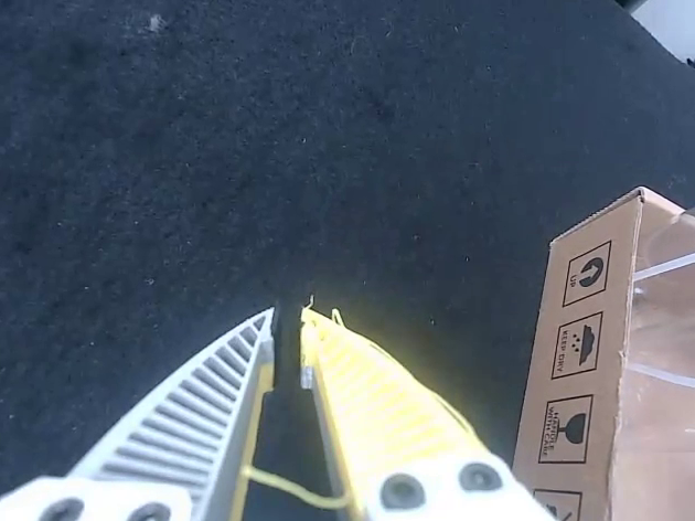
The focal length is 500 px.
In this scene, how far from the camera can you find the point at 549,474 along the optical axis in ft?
0.564

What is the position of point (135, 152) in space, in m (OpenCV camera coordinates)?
(-0.083, -0.042, 0.193)

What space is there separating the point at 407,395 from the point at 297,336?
9.1cm

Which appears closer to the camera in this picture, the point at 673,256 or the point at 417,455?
the point at 417,455

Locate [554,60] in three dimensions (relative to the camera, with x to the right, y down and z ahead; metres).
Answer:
(0.124, -0.120, 0.302)

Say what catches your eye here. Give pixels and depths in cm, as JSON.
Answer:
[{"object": "box", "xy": [580, 347], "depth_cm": 19.0}]

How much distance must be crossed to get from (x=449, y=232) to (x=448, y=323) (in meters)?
0.044

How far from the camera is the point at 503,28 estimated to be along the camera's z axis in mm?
298

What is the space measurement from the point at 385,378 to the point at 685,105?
1.104 ft

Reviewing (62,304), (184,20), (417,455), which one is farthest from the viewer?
(184,20)

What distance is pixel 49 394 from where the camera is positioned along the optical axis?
6.07 inches

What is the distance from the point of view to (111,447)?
0.258ft

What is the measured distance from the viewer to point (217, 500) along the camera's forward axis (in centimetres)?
7.7

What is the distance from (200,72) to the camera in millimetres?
217

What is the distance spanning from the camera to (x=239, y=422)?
9.2 centimetres

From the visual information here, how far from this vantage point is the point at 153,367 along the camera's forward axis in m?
0.167

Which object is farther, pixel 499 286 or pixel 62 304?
pixel 499 286

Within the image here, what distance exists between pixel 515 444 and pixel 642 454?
6.3 centimetres
